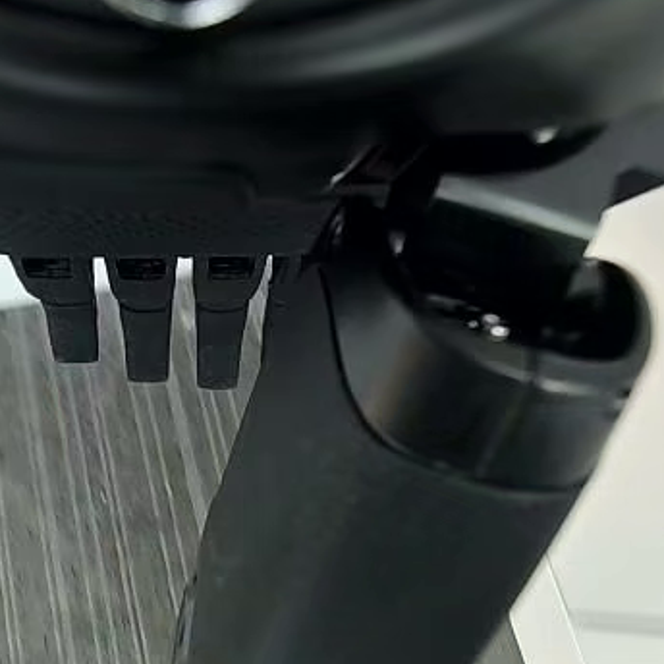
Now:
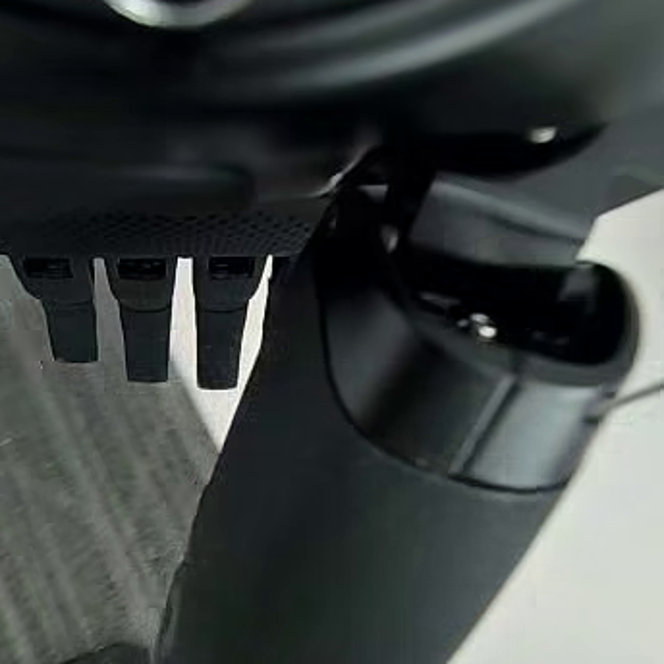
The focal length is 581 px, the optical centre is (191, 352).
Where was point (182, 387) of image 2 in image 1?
hidden
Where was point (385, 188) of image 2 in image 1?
on the gripper
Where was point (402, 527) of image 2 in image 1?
on the gripper
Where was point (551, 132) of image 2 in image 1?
on the gripper
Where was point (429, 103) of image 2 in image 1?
on the gripper
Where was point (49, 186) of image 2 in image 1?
on the gripper
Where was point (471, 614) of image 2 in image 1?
on the gripper
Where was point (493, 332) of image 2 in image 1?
on the gripper
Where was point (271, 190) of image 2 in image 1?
on the gripper
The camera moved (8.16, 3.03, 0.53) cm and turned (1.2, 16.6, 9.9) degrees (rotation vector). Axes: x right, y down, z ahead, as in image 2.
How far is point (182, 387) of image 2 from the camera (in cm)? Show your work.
Same point in image 1: hidden, so can't triangulate
Estimated depth ≈ 63.8 cm
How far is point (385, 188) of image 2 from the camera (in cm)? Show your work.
Same point in image 1: it moves with the camera, so can't triangulate
Estimated depth ≈ 6.2 cm
